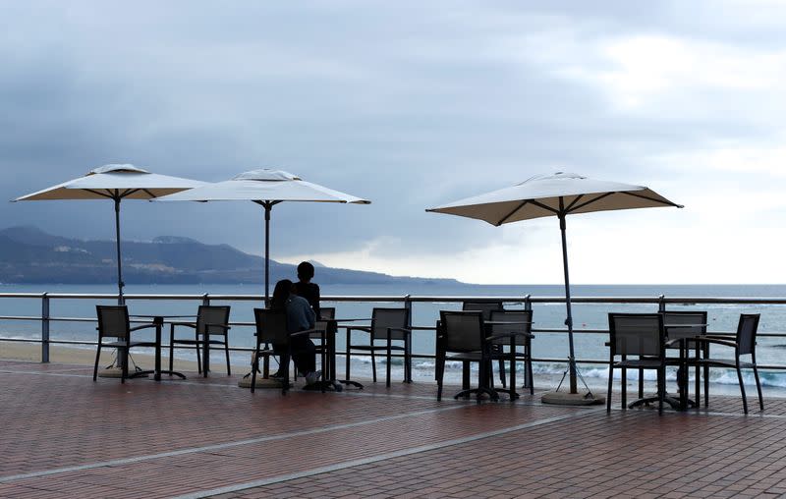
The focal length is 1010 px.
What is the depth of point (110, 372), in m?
14.43
